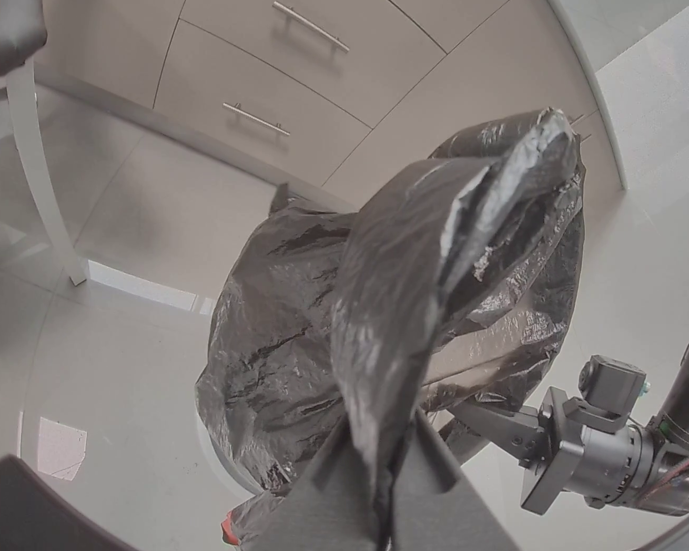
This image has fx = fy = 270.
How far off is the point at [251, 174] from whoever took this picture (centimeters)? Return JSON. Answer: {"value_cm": 73.2}
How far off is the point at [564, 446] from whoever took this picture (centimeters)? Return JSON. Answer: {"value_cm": 10.1}
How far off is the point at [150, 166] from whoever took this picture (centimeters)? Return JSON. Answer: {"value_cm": 55.5}
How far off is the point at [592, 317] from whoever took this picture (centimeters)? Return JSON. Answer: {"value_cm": 66.9}
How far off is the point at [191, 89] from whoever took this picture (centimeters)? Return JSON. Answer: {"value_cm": 45.0}
